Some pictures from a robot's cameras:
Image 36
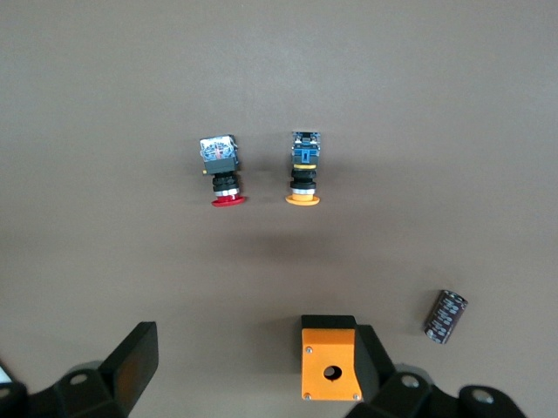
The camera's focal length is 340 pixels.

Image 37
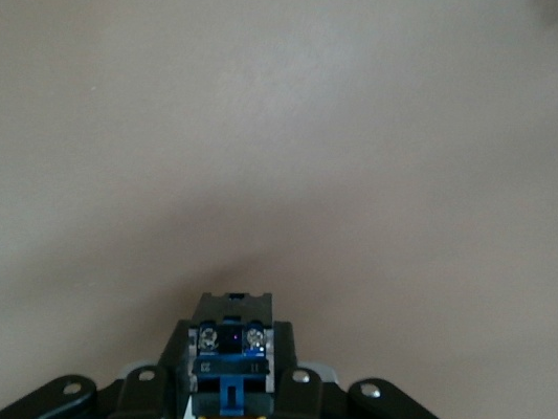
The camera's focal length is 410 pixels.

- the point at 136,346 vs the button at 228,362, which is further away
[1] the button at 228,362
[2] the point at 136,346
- 2
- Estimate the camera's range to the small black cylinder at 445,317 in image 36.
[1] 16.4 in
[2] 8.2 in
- 1
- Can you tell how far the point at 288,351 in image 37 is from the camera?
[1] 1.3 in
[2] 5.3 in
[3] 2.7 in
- 2
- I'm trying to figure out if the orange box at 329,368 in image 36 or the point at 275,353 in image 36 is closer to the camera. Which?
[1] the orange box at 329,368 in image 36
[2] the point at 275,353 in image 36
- 1
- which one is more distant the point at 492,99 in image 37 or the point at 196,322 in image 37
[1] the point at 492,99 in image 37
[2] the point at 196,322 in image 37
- 1
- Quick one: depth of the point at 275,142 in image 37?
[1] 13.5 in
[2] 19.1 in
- 1
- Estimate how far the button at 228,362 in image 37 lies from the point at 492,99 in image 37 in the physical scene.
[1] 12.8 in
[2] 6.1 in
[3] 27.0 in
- 1
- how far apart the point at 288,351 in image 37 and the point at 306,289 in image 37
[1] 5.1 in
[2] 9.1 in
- 2
